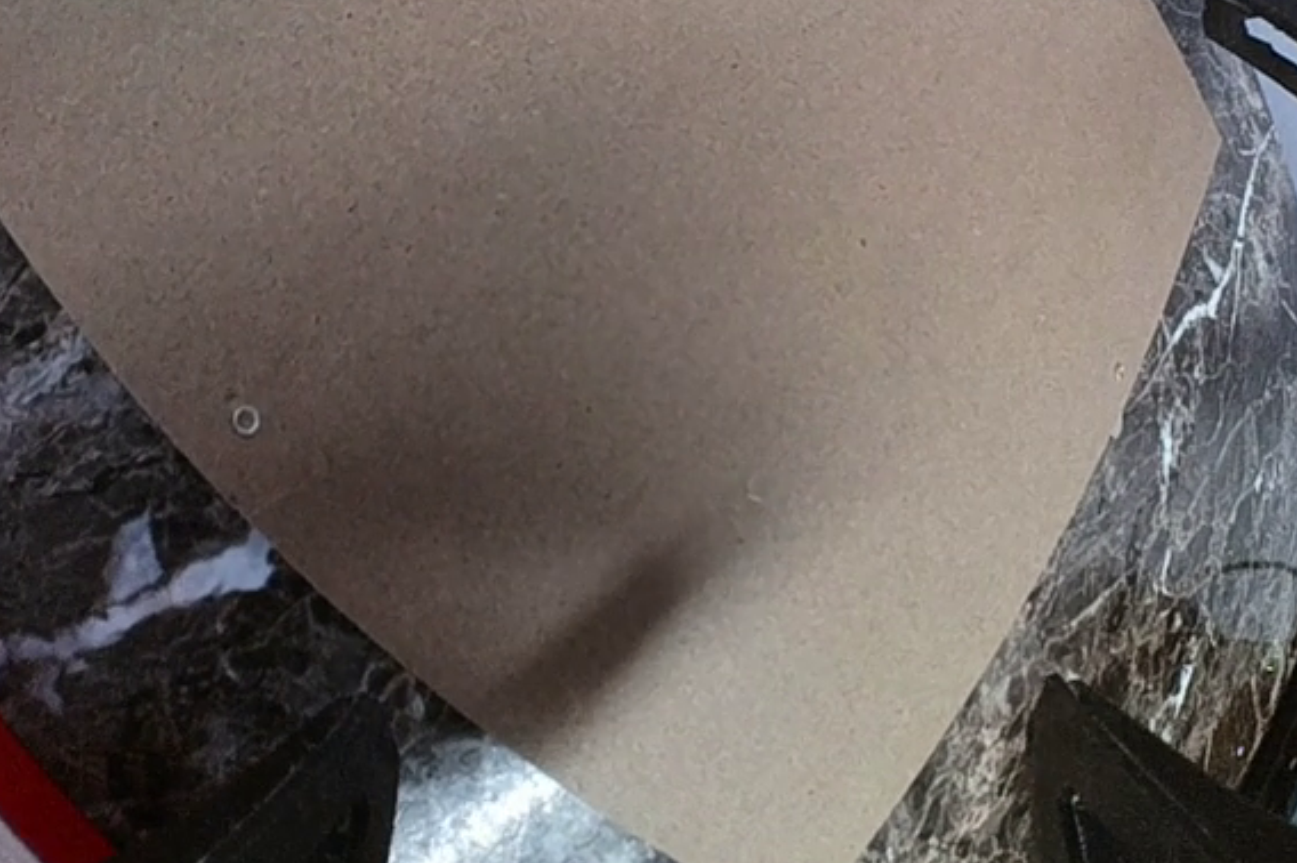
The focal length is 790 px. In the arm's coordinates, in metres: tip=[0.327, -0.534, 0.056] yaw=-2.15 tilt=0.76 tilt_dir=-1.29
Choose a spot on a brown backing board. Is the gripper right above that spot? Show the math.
Brown backing board: pixel (665, 183)
Going straight down, the gripper lands at: (610, 681)
Gap right in the picture ≈ 0.010 m
Gap up in the picture ≈ 0.085 m
Picture right, in the arm's axes = (cos(yaw), sin(yaw)) = (cos(-2.15), sin(-2.15)) = (-0.547, -0.837)
Picture up, in the arm's axes = (-sin(yaw), cos(yaw)) = (0.837, -0.547)
Move = gap right * picture right + gap up * picture up = 0.010 * (-0.547, -0.837) + 0.085 * (0.837, -0.547) = (0.066, -0.055) m
Target = tip + move = (0.327, -0.534) + (0.066, -0.055) = (0.393, -0.589) m
Length of the move = sqrt(0.066^2 + (-0.055)^2) = 0.086 m
Lined up (within 0.02 m)? 0.086 >= 0.02, so no
